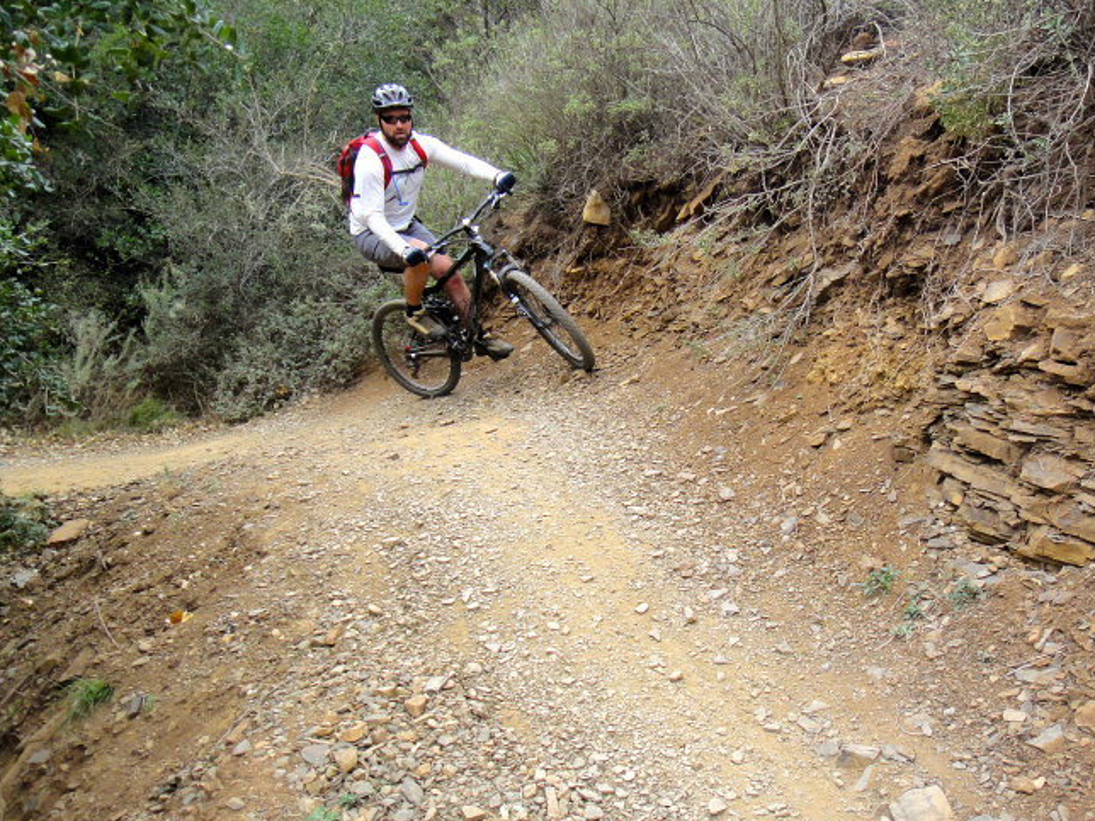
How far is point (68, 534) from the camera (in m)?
5.699
